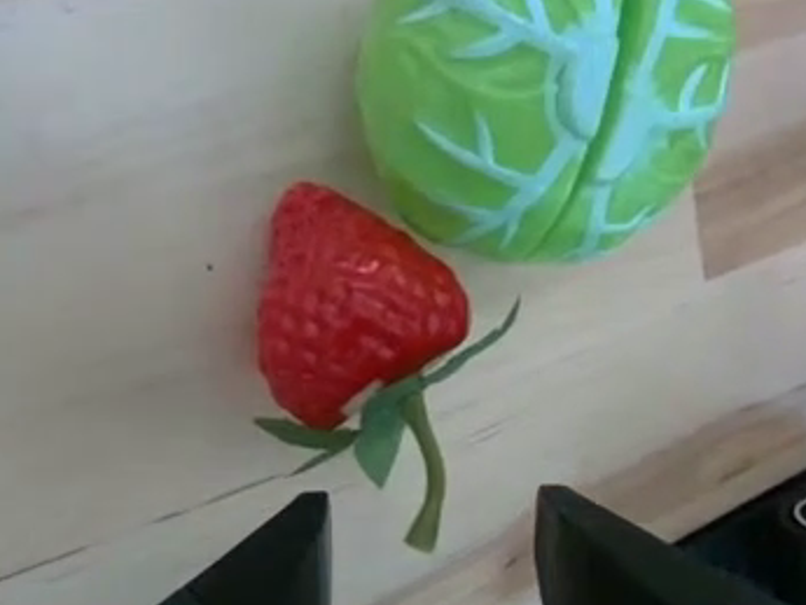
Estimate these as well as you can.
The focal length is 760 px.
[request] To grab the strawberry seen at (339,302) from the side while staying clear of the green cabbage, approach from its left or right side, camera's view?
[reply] left
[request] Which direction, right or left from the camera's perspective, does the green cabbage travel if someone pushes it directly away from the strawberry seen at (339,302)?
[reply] right
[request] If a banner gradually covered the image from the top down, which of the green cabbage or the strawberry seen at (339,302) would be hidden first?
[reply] the green cabbage
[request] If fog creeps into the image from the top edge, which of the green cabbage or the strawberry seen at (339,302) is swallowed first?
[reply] the green cabbage
